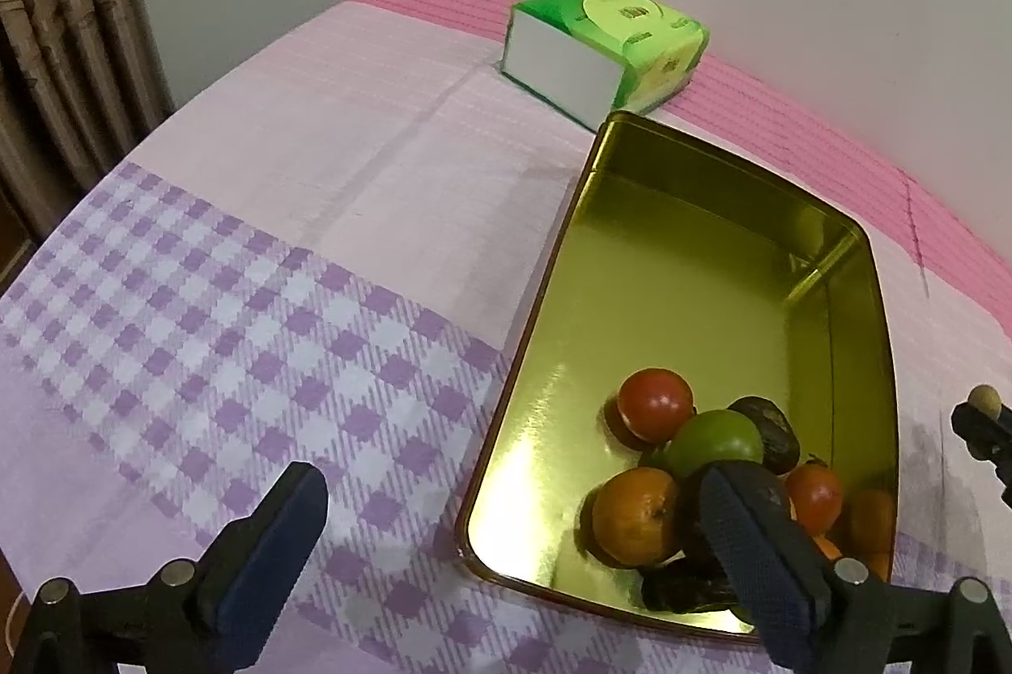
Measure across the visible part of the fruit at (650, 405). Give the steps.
Real size ≈ 3.0 cm
Opposite edges: (628, 428), (680, 376)
Size in the image = √((680 - 628)² + (428 - 376)²) = 74 px
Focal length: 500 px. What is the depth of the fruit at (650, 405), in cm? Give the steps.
Depth = focal length · real size / size in the image = 500 · 3.0 / 74 = 20.3 cm
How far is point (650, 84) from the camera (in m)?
0.299
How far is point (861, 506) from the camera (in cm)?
18.0
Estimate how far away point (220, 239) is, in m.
0.225
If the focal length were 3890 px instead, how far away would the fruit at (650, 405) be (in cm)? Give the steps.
Depth = focal length · real size / size in the image = 3890 · 3.0 / 74 = 157.7 cm
